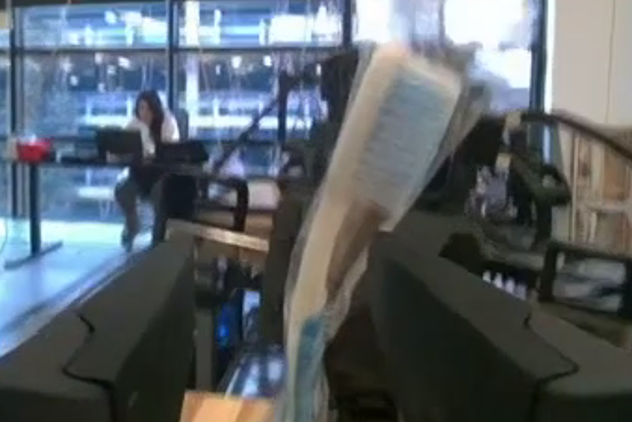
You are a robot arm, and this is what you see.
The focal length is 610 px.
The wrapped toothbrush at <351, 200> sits 0.7 inches from the gripper's fingertips.
